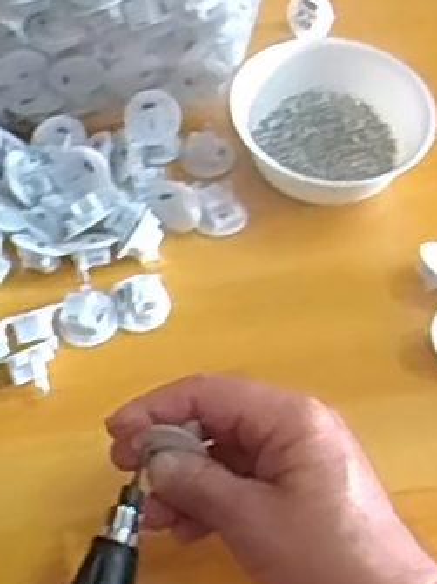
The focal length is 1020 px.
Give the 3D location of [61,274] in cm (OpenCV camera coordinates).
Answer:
(-8.8, -1.0, 57.6)

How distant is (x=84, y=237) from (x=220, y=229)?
8.0cm

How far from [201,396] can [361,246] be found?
7.38 inches

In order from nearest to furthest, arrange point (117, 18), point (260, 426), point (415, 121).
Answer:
point (260, 426) → point (117, 18) → point (415, 121)

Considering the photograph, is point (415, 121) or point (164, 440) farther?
point (415, 121)

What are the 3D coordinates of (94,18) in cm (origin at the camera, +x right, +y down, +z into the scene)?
(-6.7, -14.9, 54.2)

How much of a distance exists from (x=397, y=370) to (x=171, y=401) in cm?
15.0

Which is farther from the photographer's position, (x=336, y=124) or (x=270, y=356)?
(x=336, y=124)

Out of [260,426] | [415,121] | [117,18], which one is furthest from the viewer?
[415,121]

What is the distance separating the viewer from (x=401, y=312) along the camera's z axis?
55.7 centimetres

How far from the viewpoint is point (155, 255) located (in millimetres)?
570

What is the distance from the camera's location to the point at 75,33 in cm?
54.7

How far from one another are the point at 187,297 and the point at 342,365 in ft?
0.291

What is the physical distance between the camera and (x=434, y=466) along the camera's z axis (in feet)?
1.781

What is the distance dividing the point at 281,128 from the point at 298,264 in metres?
0.091

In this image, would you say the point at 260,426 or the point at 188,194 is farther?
the point at 188,194

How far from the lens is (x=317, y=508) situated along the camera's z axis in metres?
0.413

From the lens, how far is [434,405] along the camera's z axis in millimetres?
544

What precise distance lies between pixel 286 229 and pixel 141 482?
0.192 metres

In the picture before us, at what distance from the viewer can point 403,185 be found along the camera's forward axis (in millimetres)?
667

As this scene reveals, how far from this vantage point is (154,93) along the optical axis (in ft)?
1.954

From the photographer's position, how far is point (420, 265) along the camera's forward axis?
564mm

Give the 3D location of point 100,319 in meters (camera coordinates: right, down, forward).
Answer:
(-0.063, 0.014, 0.544)
